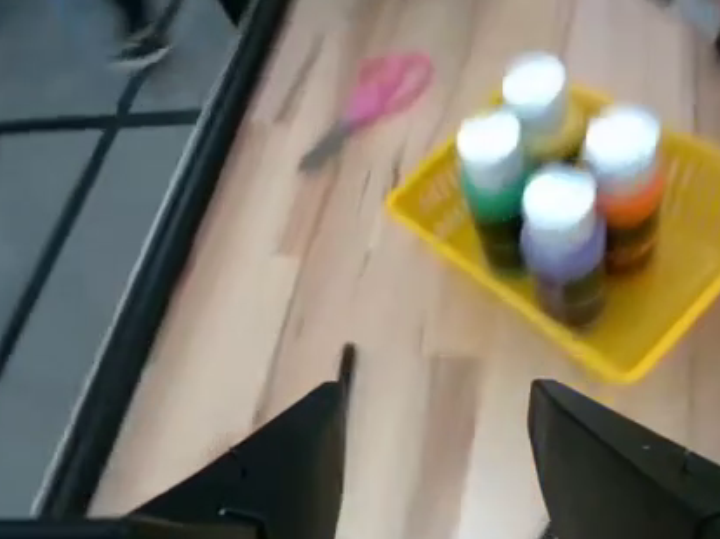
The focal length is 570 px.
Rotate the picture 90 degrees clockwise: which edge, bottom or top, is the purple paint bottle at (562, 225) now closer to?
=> Bottom.
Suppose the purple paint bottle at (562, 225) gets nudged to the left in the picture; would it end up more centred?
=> Yes.
